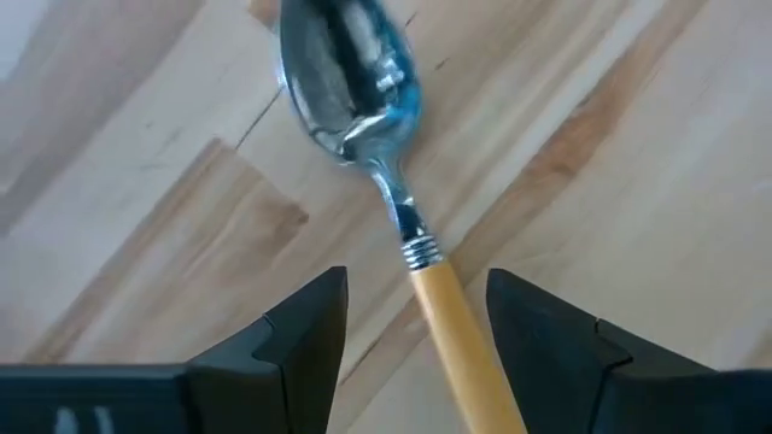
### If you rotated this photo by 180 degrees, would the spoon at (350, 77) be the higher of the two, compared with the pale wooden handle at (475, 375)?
No

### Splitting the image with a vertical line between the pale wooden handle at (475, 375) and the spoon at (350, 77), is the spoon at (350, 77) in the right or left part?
Left

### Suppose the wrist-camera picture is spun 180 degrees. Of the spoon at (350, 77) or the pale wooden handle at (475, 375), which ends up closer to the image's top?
The pale wooden handle

